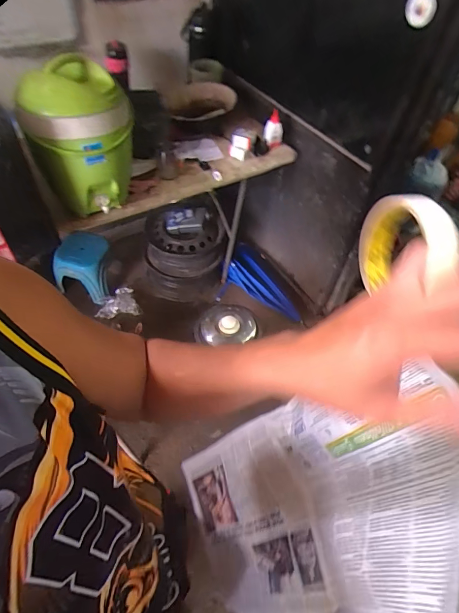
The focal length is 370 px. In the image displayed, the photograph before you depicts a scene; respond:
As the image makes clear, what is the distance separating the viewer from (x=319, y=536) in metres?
0.51

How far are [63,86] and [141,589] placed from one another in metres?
1.07

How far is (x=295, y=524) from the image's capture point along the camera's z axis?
571mm

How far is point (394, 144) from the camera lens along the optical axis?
123.7cm

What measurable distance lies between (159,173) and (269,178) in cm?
66.0

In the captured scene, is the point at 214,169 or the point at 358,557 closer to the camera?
the point at 358,557

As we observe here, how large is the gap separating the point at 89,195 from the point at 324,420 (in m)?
0.94

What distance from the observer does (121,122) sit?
99.4 cm

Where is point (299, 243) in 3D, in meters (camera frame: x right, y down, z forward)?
(0.379, -0.340, 1.990)

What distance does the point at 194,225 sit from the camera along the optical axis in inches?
71.88

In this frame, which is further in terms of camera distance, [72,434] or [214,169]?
[214,169]

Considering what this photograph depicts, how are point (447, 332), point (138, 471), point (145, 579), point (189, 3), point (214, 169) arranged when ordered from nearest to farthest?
point (447, 332) < point (145, 579) < point (138, 471) < point (214, 169) < point (189, 3)

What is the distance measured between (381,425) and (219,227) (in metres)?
1.60

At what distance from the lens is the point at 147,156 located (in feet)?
4.62

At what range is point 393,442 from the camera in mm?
400

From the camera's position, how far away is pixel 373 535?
381 mm

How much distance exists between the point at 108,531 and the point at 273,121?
4.954 ft

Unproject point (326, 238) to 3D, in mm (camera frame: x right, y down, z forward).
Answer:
(488, -342, 1850)

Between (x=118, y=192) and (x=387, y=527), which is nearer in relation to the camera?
(x=387, y=527)

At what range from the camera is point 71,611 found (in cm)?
27.6

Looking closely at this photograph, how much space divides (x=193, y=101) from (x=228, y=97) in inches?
6.62

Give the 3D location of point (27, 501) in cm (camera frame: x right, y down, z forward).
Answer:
(-12.2, 11.8, 22.2)

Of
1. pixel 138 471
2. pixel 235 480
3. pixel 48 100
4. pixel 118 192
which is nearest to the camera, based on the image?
pixel 138 471
